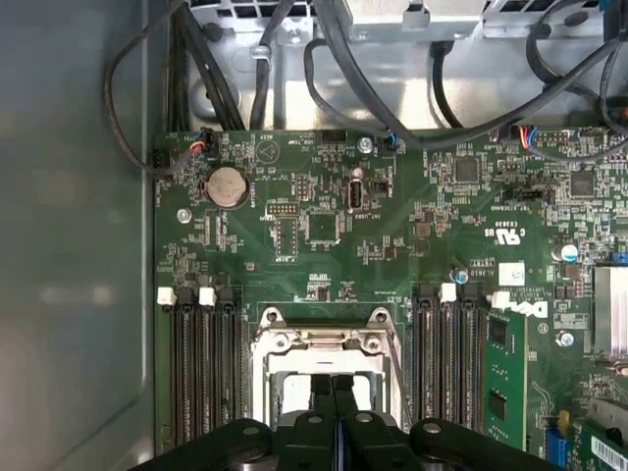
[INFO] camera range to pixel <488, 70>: 21.1 cm
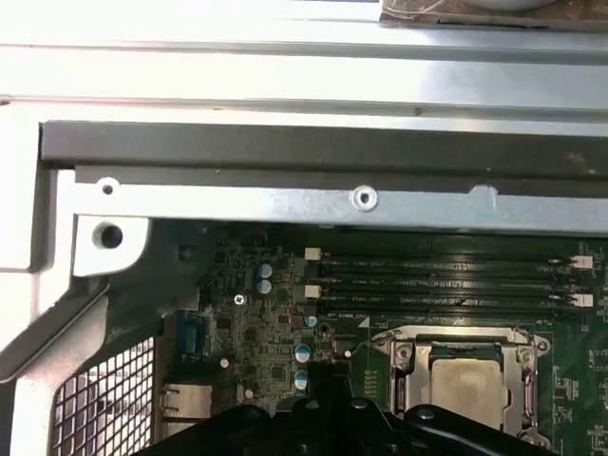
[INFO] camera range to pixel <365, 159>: 7.2 cm
